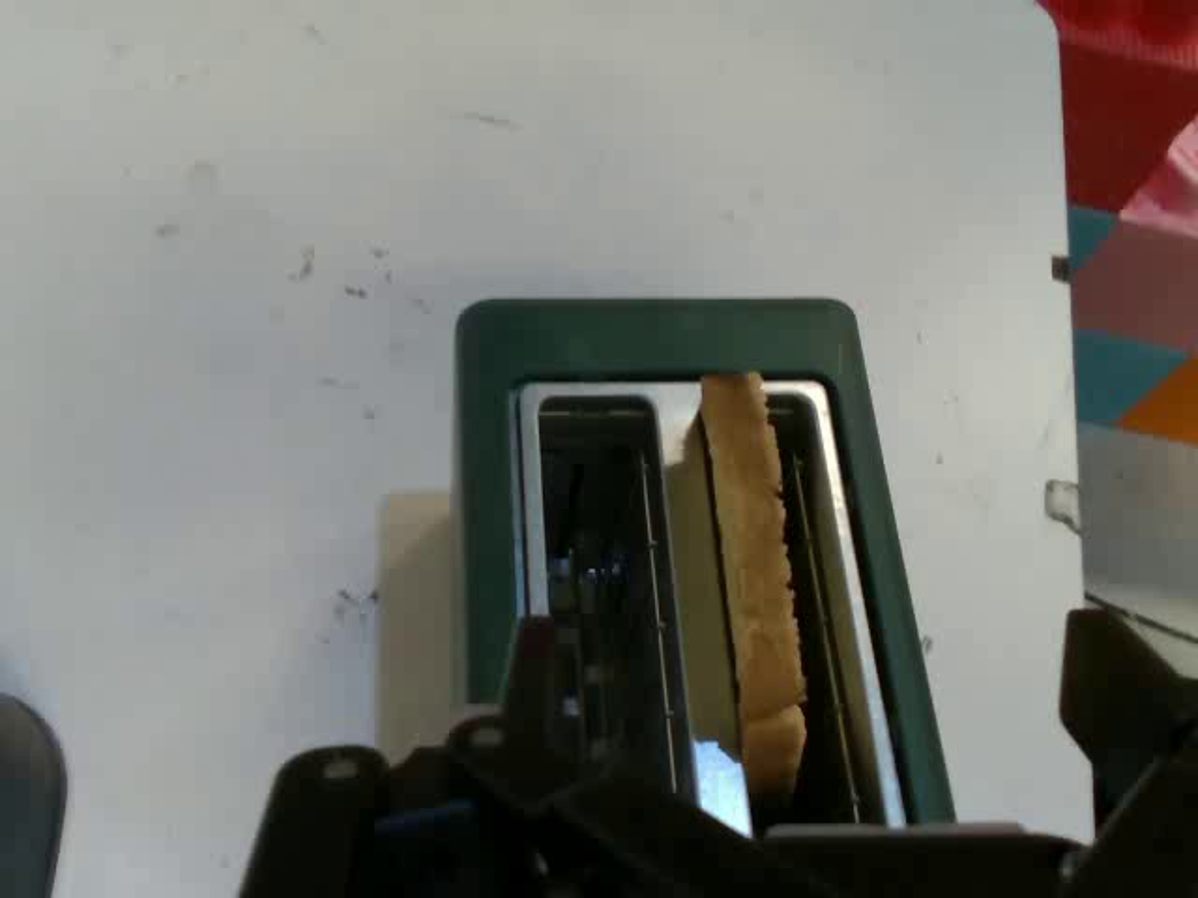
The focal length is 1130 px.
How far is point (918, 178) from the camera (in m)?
0.586
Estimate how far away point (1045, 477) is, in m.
0.514
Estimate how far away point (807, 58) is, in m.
0.615
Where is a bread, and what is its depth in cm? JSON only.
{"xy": [742, 444], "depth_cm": 27.3}
